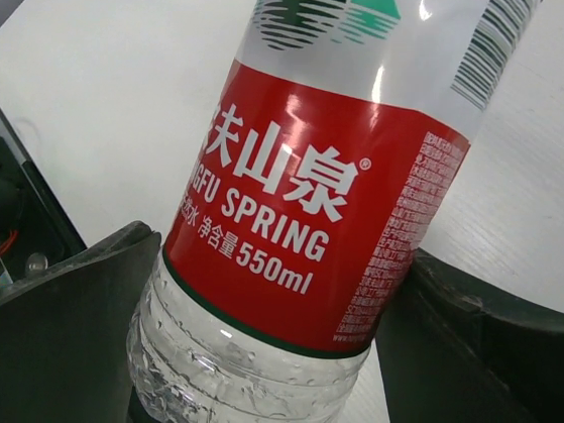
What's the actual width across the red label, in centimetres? 5.1 centimetres.
